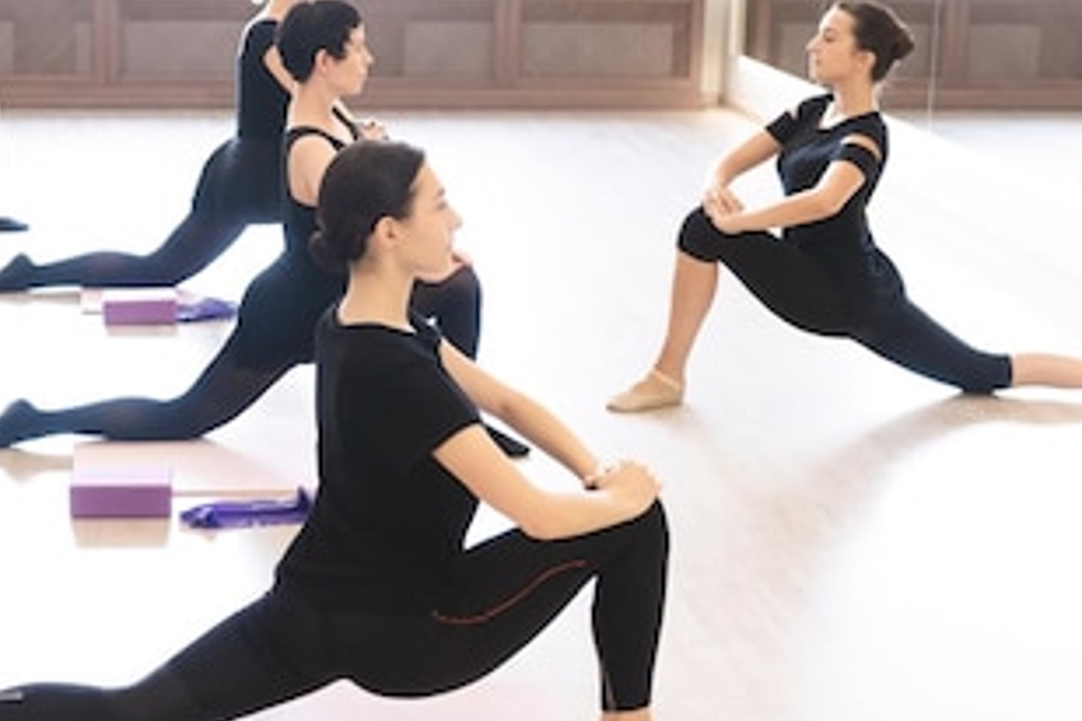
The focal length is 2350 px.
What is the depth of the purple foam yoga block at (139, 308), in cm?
629.1
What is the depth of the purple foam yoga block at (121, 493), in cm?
461.3
